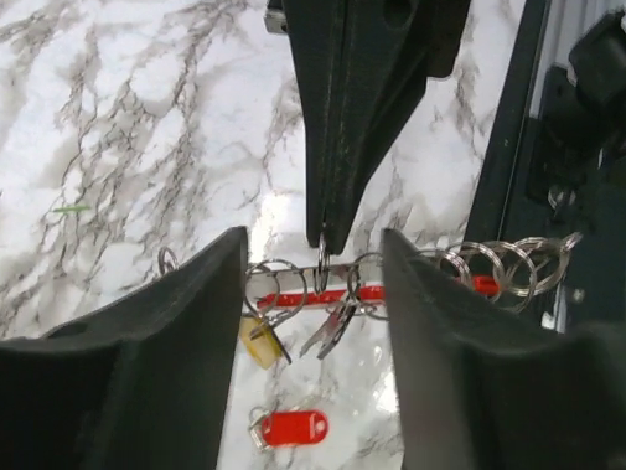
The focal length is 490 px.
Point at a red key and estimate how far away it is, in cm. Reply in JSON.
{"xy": [301, 427], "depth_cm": 34.5}
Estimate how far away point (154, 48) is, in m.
0.496
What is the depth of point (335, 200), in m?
0.156
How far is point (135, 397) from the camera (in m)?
0.066
